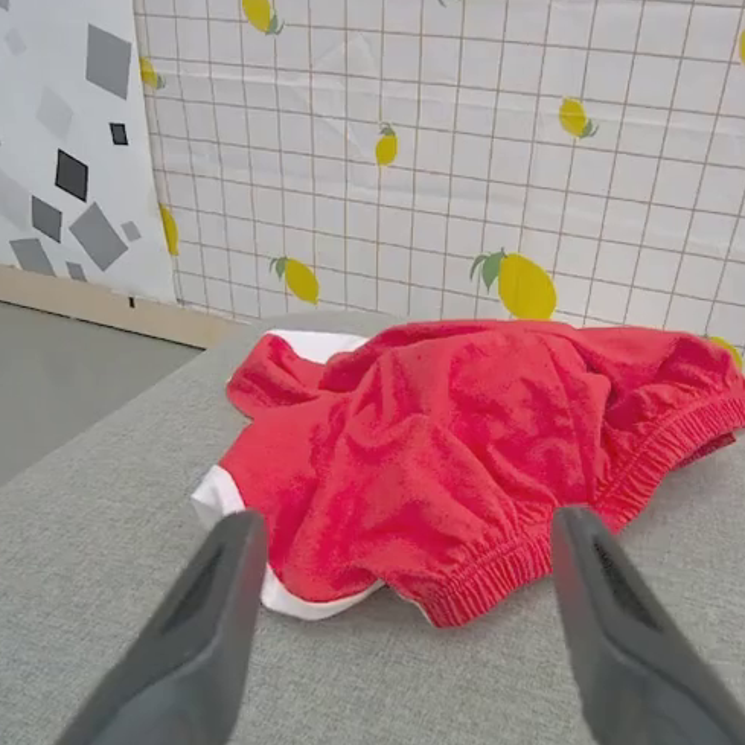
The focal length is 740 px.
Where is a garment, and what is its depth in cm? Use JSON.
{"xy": [433, 433], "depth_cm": 28.3}
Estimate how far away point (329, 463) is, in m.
0.286
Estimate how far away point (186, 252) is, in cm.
117.6
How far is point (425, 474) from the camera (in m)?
0.271
